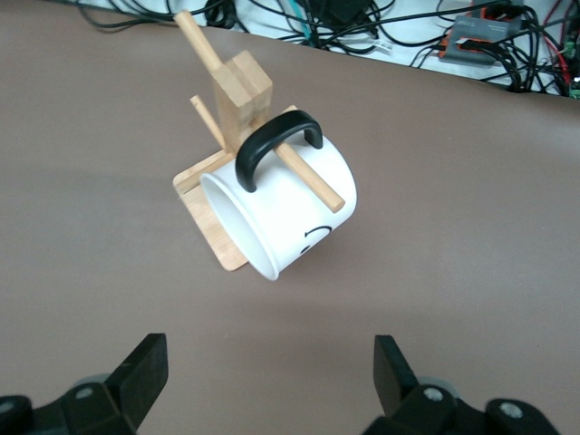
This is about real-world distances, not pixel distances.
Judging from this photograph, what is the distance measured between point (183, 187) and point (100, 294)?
188 millimetres

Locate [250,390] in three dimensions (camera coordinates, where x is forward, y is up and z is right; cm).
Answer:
(49.1, -23.7, -6.0)

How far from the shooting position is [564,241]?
580 mm

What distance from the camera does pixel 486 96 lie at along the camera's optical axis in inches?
23.60

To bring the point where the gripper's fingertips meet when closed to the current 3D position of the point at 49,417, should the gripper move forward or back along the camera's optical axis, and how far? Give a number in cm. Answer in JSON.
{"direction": "back", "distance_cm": 6.4}

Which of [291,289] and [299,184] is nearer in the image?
[299,184]

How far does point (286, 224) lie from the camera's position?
0.232m

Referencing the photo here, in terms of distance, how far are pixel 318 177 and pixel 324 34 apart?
47.4 cm

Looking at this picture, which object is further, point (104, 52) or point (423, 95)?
point (423, 95)

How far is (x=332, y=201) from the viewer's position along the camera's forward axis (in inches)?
7.62

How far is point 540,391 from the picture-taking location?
541 mm

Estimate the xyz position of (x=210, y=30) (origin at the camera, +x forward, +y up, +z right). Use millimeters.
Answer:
(556, 304, -131)

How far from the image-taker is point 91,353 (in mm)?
474

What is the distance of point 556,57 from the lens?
0.623 m

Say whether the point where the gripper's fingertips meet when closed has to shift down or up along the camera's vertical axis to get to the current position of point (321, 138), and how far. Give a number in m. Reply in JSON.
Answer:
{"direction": "up", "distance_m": 0.119}

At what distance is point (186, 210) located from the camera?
0.515m

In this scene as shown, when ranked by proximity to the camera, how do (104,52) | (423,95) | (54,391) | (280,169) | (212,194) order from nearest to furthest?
1. (280,169)
2. (212,194)
3. (54,391)
4. (104,52)
5. (423,95)

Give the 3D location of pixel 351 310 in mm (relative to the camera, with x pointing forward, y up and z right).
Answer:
(524, -133, 87)

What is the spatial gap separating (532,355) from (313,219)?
519 mm

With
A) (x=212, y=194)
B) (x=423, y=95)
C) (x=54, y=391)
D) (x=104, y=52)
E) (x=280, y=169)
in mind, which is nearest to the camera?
(x=280, y=169)

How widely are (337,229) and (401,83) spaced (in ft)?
0.892

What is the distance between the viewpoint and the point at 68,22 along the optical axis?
0.531m

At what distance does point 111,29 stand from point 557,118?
756 millimetres

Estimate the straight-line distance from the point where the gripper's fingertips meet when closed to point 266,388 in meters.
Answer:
0.374

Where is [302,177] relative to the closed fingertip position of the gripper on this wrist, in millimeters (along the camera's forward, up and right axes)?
(40, 88, 16)

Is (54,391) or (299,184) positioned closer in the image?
(299,184)

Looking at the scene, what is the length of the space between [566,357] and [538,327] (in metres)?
0.063
